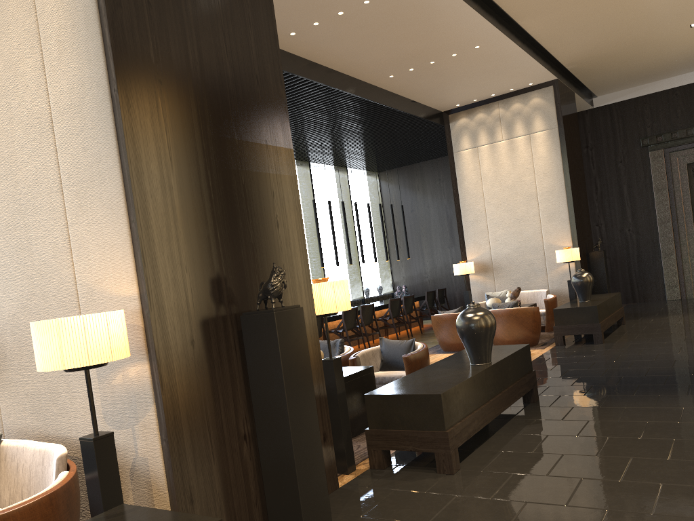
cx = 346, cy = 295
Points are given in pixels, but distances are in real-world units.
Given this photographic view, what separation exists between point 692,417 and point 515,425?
4.05ft

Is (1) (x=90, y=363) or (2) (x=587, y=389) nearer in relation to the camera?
(1) (x=90, y=363)

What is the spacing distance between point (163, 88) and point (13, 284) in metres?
1.45

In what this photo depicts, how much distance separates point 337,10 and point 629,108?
8.31 meters

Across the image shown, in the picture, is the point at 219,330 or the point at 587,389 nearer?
the point at 219,330

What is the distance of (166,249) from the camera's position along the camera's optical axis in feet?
9.40

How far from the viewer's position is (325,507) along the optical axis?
323 centimetres

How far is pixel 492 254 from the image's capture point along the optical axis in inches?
435

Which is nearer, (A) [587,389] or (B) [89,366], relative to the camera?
(B) [89,366]

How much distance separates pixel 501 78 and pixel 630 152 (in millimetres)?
4321

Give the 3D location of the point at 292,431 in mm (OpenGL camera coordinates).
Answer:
(-278, -691, -3059)

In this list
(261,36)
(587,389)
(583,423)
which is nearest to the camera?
(261,36)

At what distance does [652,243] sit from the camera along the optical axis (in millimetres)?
12274

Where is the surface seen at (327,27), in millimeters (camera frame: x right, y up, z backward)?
(-228, 3057, -6836)

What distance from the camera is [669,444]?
3819 mm

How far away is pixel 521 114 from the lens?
10.5 metres

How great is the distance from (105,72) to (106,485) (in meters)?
1.87

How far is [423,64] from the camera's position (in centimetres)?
850

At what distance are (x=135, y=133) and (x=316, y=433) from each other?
5.76 ft

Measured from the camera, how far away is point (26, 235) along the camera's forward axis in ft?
10.8

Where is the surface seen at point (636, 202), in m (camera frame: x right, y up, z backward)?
(5.96, 1.93, -12.37)

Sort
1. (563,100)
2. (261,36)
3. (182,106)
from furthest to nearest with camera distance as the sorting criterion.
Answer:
(563,100) → (261,36) → (182,106)

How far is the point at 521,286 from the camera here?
10801 mm
